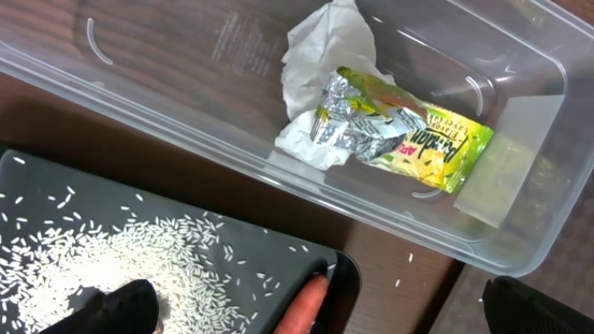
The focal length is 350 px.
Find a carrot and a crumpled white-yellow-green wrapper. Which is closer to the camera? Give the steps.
Carrot: at (302, 318), depth ≈ 26.2 cm
Crumpled white-yellow-green wrapper: at (399, 130), depth ≈ 18.1 cm
Depths: 18.1 < 26.2
Closer: crumpled white-yellow-green wrapper
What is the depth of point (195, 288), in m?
0.263
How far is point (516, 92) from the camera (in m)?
0.259
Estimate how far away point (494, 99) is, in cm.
27.0
